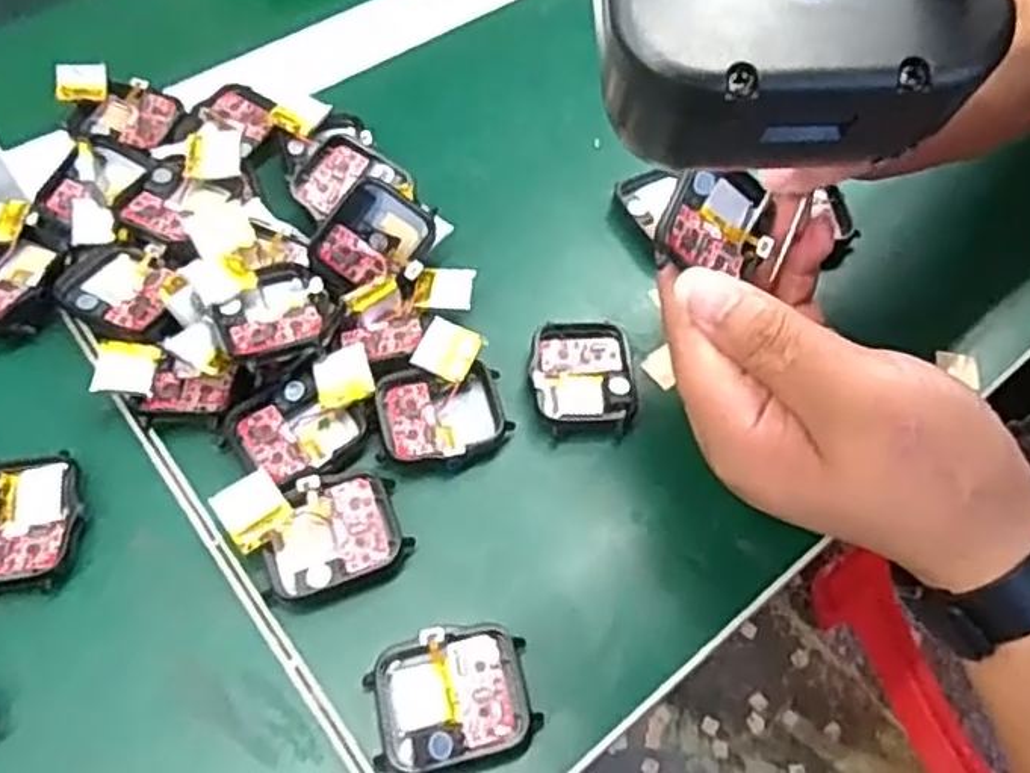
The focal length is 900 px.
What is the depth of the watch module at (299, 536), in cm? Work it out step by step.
Edges: (228, 539), (413, 539)
Physical span ≈ 6.1 cm
Apparent span = 413 - 228 = 185 px
Distance from the camera = focal length · physical span / apparent span = 900 · 6.1 / 185 = 29.7 cm
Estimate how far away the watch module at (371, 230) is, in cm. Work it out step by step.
Edges: (406, 197), (331, 292)
Physical span ≈ 4.6 cm
Apparent span = √((406 - 331)² + (292 - 197)²) = 121 px
Distance from the camera = focal length · physical span / apparent span = 900 · 4.6 / 121 = 34.2 cm
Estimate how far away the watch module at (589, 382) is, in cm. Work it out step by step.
Edges: (555, 322), (555, 442)
Physical span ≈ 4.5 cm
Apparent span = 442 - 322 = 120 px
Distance from the camera = focal length · physical span / apparent span = 900 · 4.5 / 120 = 33.8 cm
